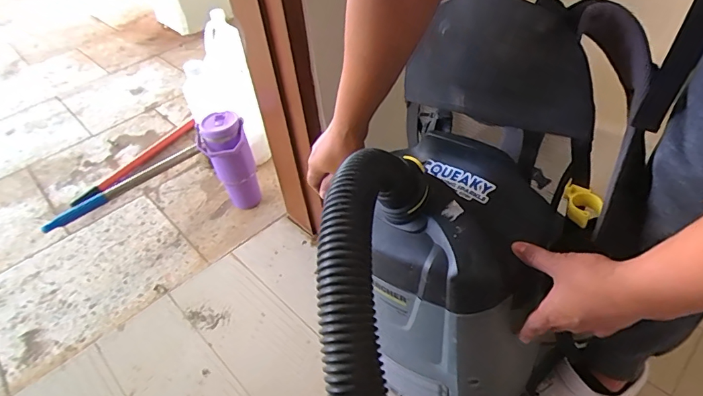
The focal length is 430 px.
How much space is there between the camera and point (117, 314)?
853 mm

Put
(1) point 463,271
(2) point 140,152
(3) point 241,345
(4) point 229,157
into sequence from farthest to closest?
(2) point 140,152
(4) point 229,157
(3) point 241,345
(1) point 463,271

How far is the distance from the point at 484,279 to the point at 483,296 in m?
0.019

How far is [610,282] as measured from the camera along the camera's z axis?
0.329m

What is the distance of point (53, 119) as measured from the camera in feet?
4.686

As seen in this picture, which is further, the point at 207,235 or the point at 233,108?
the point at 233,108

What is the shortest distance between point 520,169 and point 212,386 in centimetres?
59.8

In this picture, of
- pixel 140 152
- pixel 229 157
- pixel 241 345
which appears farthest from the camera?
pixel 140 152

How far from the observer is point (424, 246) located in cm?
43.5

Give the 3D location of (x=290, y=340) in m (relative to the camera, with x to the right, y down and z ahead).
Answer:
(-0.108, 0.254, 0.772)

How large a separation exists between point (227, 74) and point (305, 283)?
70.9 cm

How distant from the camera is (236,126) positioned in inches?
34.98

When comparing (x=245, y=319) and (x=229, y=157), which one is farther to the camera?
(x=229, y=157)

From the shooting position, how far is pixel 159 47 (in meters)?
1.734

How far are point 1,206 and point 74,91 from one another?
2.187ft

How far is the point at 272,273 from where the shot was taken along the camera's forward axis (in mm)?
897

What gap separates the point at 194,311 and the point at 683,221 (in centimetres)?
77.8

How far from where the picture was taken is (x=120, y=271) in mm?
939

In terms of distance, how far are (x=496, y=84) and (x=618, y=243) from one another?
0.219 metres

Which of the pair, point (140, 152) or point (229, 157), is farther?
point (140, 152)

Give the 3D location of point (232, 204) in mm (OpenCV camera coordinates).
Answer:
(-291, 16, 1059)

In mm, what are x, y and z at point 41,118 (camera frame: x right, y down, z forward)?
(-1038, -266, 1450)

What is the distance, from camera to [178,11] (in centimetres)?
224.9
